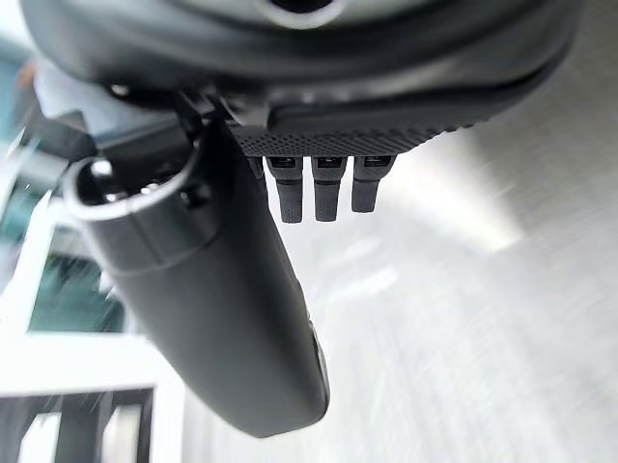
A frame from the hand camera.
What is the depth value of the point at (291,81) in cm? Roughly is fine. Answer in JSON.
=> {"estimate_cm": 5}
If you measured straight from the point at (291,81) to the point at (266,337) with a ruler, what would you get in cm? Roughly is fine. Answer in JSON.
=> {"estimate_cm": 5}
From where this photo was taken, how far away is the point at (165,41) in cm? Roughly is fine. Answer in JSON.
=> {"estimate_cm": 4}
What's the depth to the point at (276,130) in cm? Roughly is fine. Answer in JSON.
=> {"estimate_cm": 6}
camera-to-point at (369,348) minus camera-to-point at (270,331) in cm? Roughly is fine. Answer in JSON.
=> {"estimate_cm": 68}
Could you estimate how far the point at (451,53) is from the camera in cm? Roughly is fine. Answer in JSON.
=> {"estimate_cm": 4}
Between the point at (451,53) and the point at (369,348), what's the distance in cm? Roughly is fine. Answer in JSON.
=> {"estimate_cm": 77}
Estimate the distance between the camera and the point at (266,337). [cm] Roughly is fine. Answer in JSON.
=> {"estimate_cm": 6}
